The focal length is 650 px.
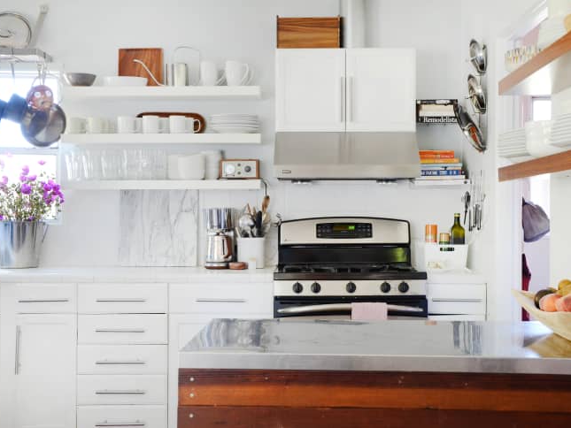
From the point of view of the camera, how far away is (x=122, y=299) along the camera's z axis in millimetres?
3806

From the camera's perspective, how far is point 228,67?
164 inches

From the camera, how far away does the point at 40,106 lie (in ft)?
10.1

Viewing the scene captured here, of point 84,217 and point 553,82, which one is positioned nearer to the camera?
point 553,82

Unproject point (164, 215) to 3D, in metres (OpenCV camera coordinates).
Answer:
(-0.83, 0.01, 4.45)

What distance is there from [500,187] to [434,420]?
7.10 feet

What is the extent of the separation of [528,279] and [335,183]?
4.53 ft

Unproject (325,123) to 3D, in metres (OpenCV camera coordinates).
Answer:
(0.25, -0.56, 4.02)

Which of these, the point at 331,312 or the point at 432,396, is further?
the point at 331,312

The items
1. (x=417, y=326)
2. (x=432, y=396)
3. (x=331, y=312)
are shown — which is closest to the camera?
(x=432, y=396)

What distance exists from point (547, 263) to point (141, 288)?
11.0ft

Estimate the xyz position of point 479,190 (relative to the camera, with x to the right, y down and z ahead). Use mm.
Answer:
(1193, -144, 3994)

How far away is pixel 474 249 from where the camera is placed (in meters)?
4.04

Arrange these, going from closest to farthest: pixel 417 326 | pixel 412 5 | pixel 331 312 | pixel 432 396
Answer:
pixel 432 396 → pixel 417 326 → pixel 331 312 → pixel 412 5

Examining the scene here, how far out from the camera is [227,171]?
425 cm

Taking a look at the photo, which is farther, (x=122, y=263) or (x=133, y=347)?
(x=122, y=263)

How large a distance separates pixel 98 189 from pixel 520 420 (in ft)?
10.8

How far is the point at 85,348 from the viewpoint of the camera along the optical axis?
3.79 m

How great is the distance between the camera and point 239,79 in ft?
13.8

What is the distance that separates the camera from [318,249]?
4.34 meters

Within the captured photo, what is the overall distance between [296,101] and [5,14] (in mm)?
2110

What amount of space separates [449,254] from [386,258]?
46 centimetres

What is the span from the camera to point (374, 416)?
1.76 m
